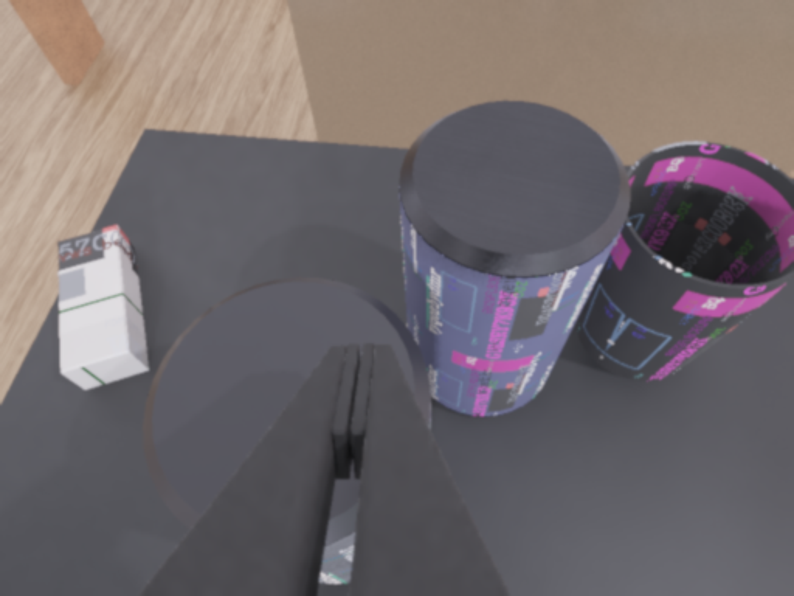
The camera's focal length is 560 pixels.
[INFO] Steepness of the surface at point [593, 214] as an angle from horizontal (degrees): 0 degrees
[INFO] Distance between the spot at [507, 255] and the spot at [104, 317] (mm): 199 mm
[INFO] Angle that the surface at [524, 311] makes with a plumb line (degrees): 0 degrees
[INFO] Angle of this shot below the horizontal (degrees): 60 degrees
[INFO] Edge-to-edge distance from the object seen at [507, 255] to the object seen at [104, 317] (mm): 124 mm
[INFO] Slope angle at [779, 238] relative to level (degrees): 88 degrees
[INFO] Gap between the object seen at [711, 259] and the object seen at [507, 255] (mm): 10 mm
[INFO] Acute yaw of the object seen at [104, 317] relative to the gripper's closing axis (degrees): 72 degrees
